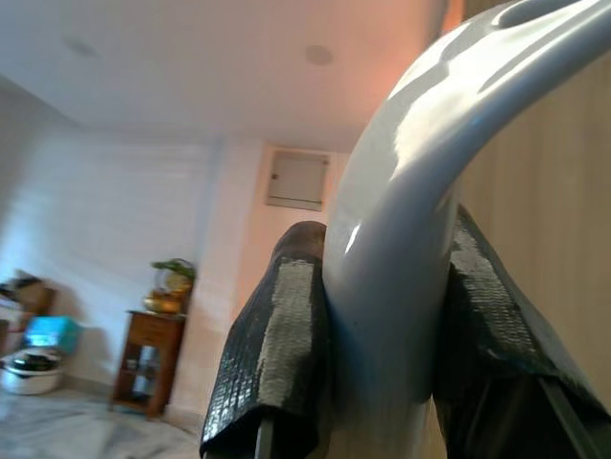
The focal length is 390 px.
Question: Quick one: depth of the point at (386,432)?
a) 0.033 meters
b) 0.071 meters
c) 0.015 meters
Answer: b

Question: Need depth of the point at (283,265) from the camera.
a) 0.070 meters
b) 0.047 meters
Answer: a

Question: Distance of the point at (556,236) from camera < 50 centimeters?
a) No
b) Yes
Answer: a

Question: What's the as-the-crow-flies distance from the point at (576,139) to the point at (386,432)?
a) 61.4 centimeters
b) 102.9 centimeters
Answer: b

